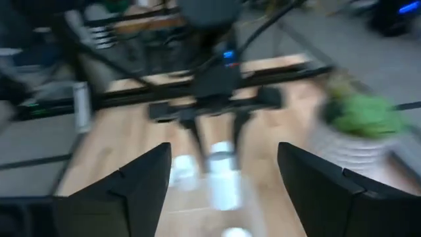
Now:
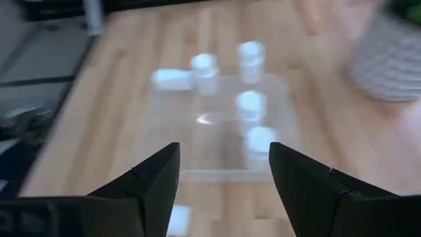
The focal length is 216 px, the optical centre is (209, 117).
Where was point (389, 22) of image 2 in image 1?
[323, 128]
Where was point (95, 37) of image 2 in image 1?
[83, 135]
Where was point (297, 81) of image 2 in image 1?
[266, 170]
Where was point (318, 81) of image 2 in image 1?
hidden
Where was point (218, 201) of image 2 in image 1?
out of view
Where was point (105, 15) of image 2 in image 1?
[93, 113]
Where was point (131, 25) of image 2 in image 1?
[116, 122]
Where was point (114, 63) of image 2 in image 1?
[100, 161]
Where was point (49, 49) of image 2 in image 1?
[27, 131]
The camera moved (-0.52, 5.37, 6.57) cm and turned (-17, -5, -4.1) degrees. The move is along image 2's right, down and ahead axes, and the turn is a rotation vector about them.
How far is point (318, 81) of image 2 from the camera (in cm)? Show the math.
In image 1: hidden, so can't triangulate
Depth ~ 39.5 cm
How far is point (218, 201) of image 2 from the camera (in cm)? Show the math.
In image 1: out of view, so can't triangulate
Depth ~ 29.7 cm
